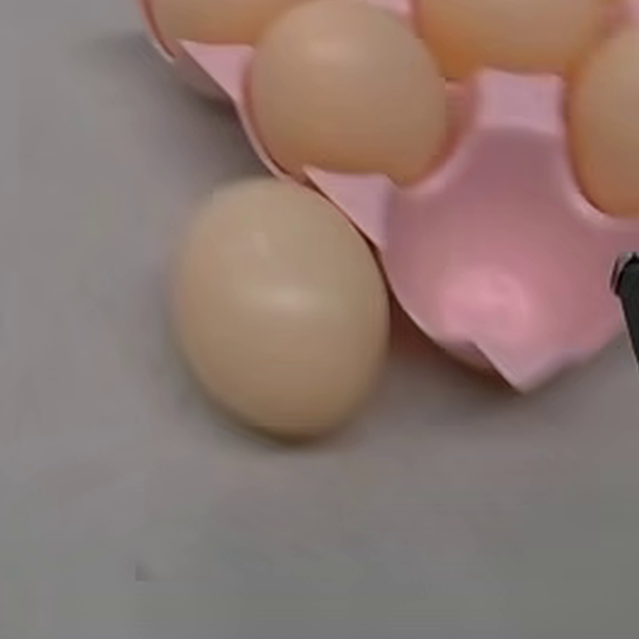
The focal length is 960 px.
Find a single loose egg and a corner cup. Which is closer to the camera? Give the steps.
Single loose egg: at (279, 306), depth ≈ 16.3 cm
Corner cup: at (514, 248), depth ≈ 19.4 cm
Comparison: 16.3 < 19.4
Answer: single loose egg
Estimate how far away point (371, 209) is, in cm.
17.8
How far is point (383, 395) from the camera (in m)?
0.188
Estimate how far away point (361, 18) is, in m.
0.191
